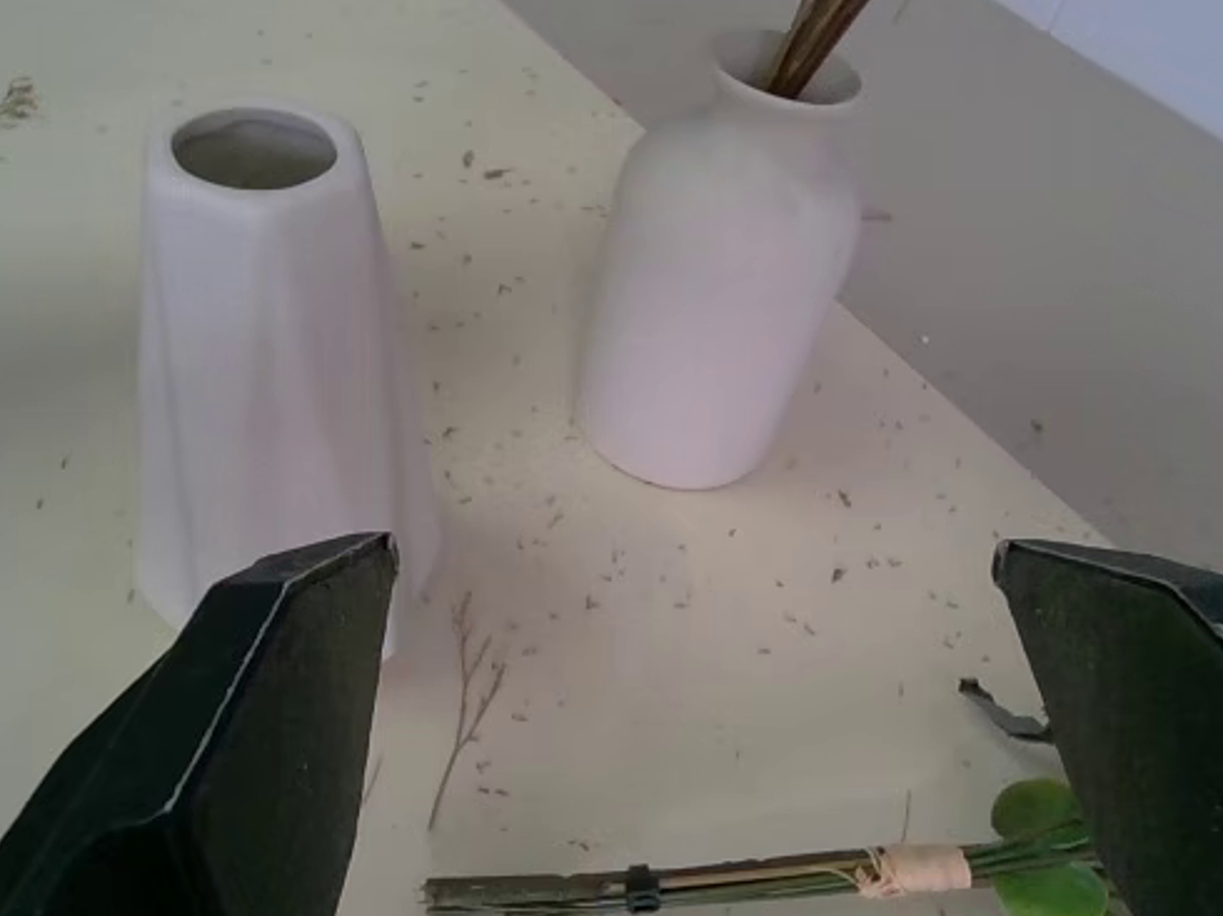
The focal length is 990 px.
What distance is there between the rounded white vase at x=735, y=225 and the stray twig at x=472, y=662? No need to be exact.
approx. 143 mm

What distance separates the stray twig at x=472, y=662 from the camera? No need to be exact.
approx. 283 mm

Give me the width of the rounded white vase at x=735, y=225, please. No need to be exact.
approx. 71 mm

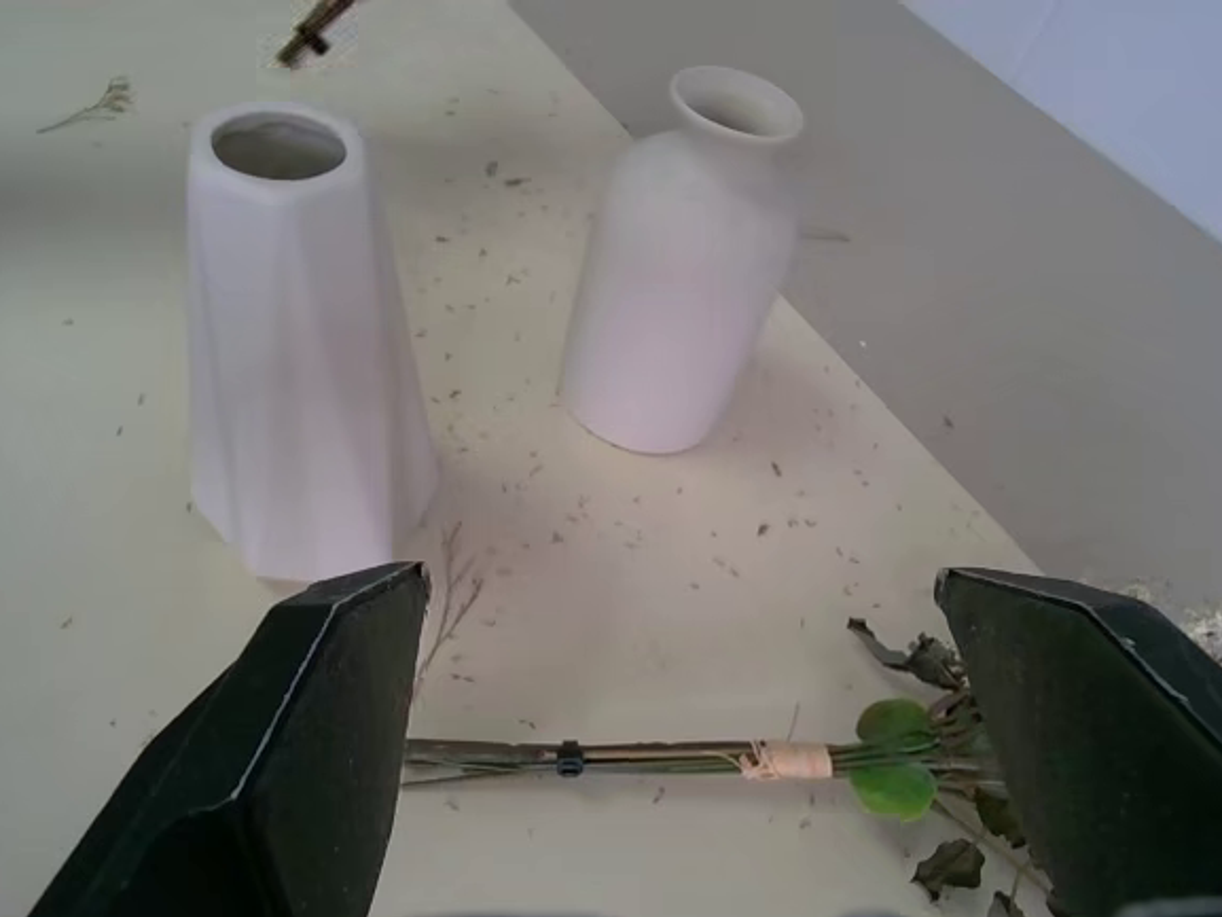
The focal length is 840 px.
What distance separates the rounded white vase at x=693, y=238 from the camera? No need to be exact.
approx. 278 mm

